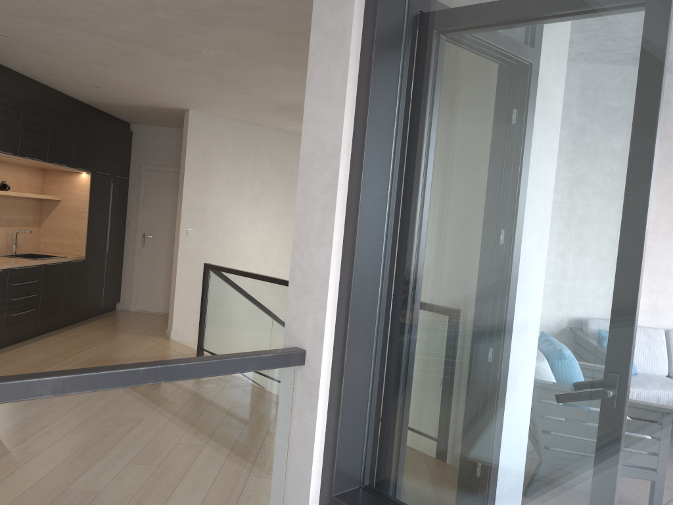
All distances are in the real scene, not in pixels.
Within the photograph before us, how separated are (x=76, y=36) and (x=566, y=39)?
382 cm

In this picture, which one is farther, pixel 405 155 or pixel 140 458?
pixel 405 155

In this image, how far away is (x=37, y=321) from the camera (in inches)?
248

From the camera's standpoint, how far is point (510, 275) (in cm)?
156

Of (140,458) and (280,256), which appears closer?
(140,458)

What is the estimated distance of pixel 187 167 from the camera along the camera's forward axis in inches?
268

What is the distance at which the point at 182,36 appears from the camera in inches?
157

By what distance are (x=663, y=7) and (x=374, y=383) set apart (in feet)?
4.24

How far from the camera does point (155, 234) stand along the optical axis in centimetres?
845

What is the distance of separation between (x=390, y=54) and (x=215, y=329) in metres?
4.51

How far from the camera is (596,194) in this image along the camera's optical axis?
1.40 m

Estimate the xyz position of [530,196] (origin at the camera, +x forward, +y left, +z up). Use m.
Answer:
(1.52, -0.51, 0.15)

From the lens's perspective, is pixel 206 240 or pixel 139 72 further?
pixel 206 240

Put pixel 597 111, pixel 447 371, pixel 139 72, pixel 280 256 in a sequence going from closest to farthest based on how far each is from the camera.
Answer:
pixel 597 111, pixel 447 371, pixel 139 72, pixel 280 256

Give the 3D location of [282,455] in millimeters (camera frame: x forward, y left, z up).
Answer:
(1897, 176, -660)

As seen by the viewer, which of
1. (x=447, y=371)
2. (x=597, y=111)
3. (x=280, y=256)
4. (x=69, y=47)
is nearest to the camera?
(x=597, y=111)

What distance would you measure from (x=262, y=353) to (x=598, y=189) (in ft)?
3.44

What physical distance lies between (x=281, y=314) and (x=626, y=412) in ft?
12.9

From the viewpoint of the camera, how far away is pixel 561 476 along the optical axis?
4.71ft

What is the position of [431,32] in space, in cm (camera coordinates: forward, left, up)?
(178, -29, 67)

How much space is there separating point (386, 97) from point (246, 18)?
2022 mm

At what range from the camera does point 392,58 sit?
1.84 meters

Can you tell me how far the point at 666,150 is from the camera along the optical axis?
129 centimetres
